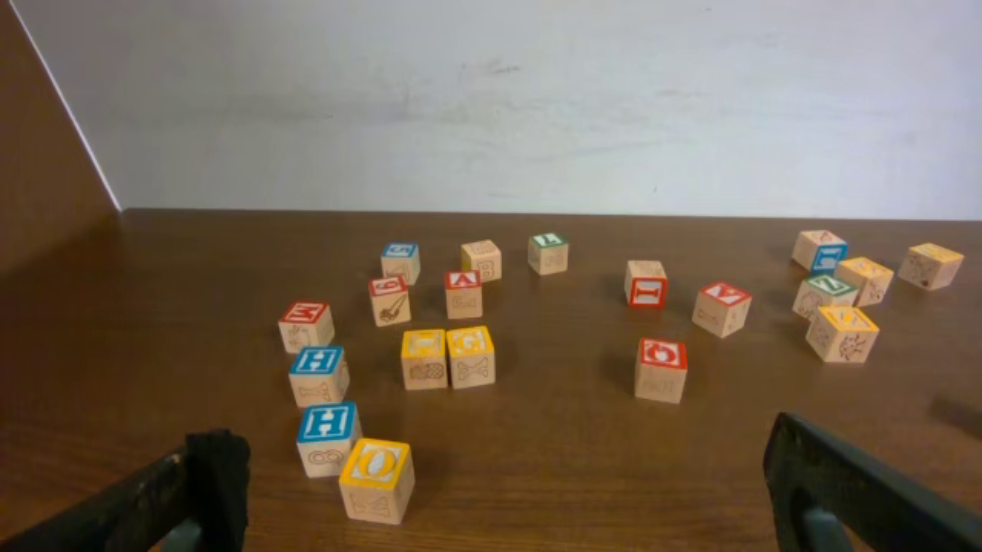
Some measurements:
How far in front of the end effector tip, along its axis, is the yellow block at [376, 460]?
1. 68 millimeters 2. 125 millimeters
2
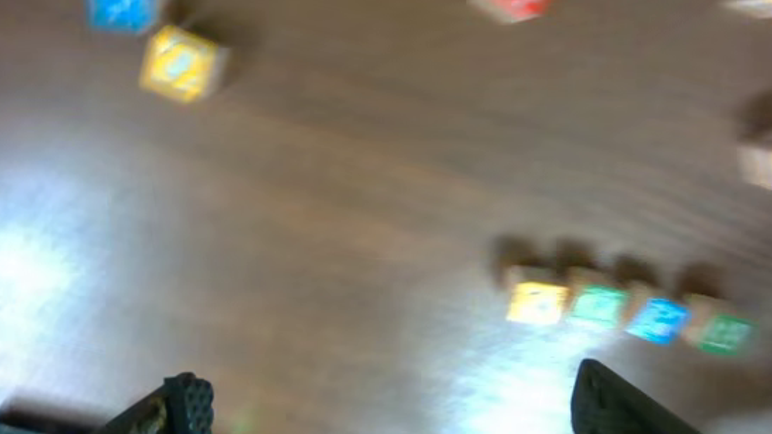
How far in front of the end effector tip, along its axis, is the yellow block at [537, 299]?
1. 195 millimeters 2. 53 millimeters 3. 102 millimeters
1
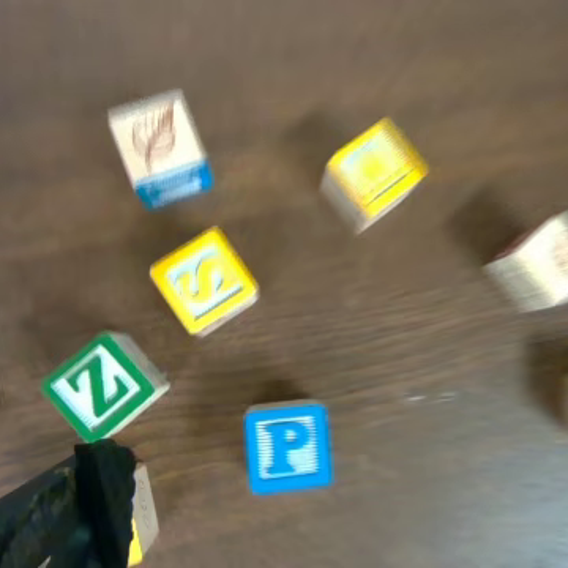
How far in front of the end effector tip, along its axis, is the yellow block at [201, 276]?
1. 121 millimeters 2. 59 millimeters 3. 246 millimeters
1
